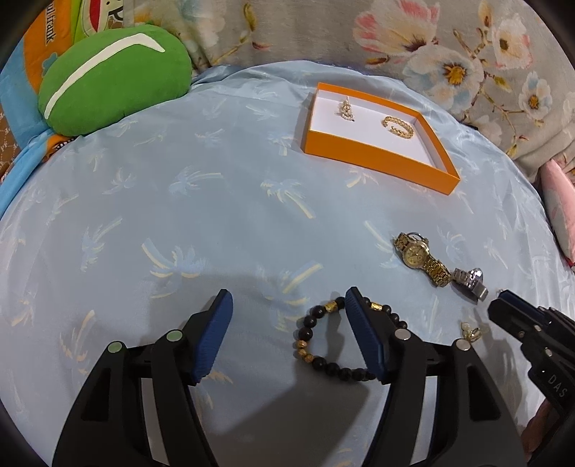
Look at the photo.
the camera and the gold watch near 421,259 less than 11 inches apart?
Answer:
Yes.
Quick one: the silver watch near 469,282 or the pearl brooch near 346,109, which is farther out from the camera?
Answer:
pearl brooch
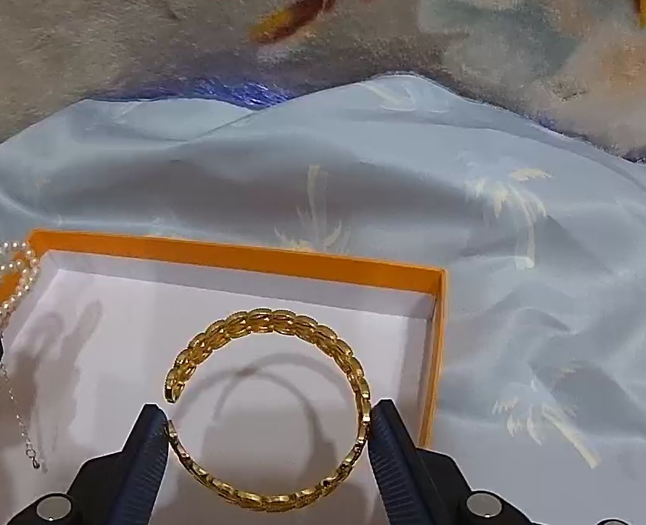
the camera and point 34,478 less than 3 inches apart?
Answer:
No.
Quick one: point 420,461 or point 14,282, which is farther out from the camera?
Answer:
point 14,282
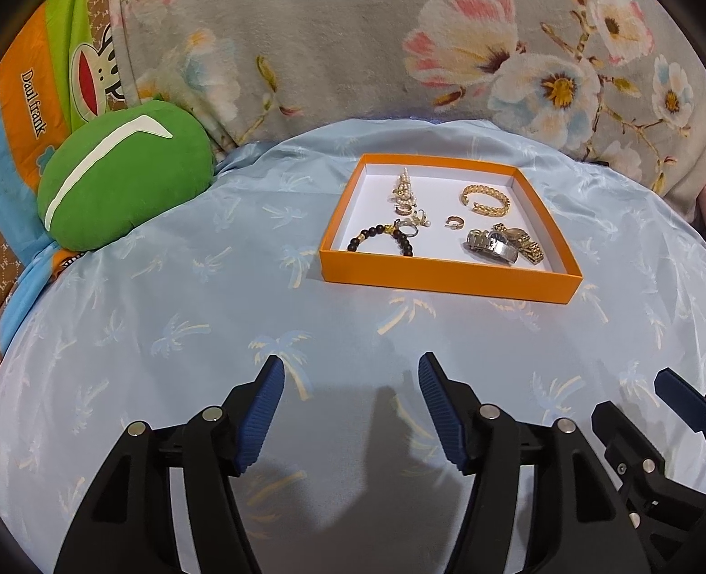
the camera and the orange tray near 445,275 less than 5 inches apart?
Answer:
No.
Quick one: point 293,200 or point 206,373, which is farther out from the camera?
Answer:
point 293,200
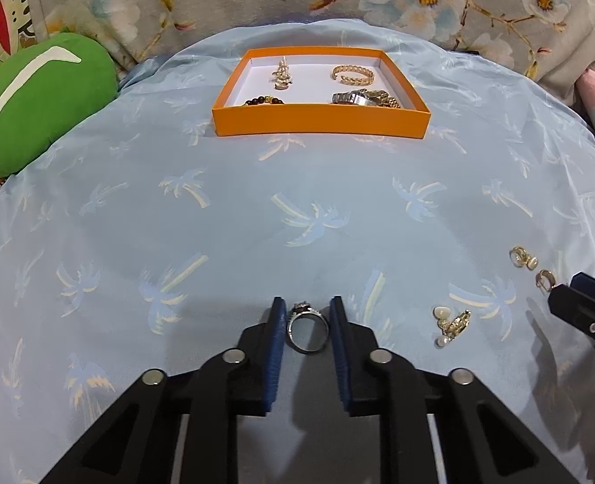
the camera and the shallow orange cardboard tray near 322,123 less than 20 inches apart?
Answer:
Yes.
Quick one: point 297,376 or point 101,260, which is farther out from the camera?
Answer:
point 101,260
